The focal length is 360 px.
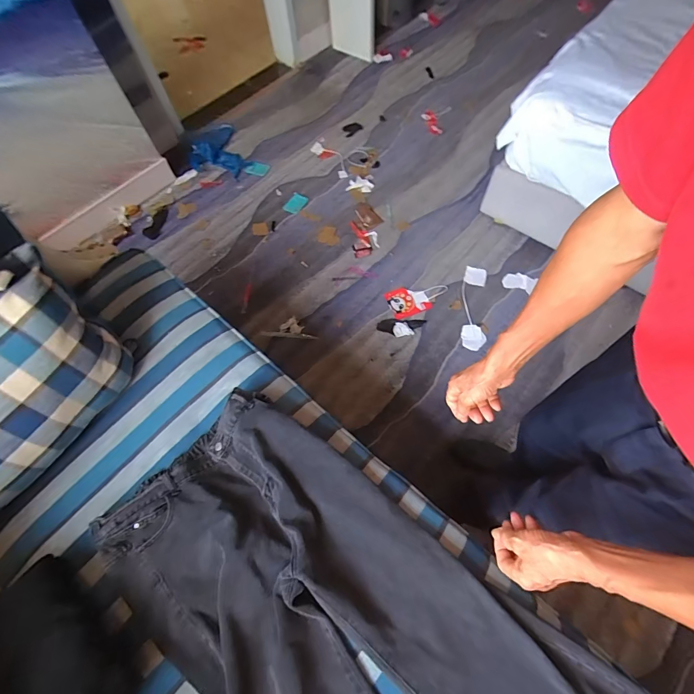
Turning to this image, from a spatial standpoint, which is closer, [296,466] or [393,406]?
[296,466]

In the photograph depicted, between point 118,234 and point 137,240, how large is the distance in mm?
69

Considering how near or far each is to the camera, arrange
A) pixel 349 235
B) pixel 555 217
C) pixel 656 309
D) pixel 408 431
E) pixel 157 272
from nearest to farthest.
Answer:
1. pixel 656 309
2. pixel 157 272
3. pixel 408 431
4. pixel 555 217
5. pixel 349 235

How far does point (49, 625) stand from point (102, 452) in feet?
0.97

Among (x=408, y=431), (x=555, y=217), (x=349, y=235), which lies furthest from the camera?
(x=349, y=235)

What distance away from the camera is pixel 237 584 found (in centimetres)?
60.7

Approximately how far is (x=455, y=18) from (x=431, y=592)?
2.78m

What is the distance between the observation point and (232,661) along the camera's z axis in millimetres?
560

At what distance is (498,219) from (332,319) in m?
0.79

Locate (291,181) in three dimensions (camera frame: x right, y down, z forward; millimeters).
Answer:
(-262, -780, 1684)

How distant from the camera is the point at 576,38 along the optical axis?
1060mm

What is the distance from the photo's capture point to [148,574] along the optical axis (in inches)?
24.80

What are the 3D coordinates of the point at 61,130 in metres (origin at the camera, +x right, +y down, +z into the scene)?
(-0.910, -0.691, 1.138)

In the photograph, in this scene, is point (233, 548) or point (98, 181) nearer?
point (233, 548)

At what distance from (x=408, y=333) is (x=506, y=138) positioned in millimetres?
700

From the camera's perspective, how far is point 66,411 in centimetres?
66.0

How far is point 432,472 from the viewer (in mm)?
1068

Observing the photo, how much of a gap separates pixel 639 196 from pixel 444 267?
1.16m

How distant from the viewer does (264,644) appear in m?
0.59

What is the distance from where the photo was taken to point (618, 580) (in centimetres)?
34.1

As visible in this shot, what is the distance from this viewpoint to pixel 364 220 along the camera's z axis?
154.3cm

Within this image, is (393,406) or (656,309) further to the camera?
(393,406)

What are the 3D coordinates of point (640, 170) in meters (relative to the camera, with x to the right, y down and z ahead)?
(0.232, -0.140, 0.283)
